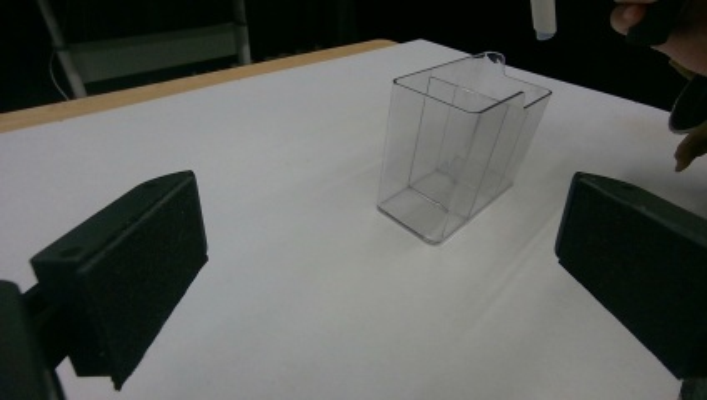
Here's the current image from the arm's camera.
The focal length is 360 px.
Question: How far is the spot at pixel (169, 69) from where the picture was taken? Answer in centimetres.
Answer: Around 171.2 cm.

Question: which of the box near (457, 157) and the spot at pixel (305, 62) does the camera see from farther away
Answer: The spot at pixel (305, 62).

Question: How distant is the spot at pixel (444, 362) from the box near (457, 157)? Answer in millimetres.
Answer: Around 115 mm.

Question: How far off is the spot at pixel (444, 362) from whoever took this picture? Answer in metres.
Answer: Around 0.190 m.

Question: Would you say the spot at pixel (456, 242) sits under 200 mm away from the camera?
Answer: No.

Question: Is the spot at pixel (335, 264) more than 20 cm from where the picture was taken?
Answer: Yes.

